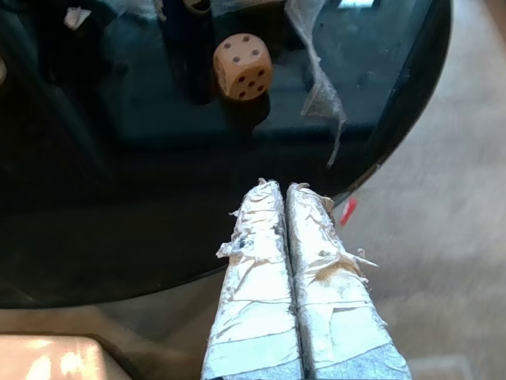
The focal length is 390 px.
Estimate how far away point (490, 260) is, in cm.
81.1
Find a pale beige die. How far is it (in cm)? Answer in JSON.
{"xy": [241, 55], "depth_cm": 40.5}
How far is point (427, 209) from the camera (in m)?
0.863
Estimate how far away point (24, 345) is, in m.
0.524
